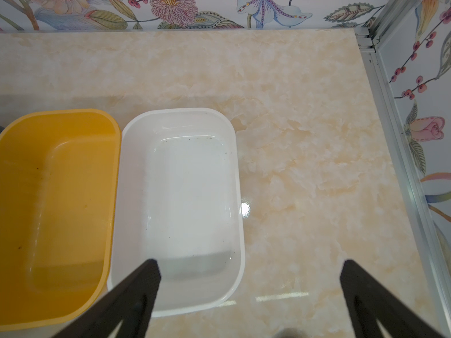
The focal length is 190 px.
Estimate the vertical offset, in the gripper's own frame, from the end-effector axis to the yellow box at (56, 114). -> 2.6 centimetres up
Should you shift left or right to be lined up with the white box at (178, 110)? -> left
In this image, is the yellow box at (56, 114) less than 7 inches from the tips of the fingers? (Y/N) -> N
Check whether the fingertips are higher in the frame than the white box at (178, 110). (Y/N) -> N
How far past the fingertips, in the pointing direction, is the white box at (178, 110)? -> approximately 22.6 centimetres
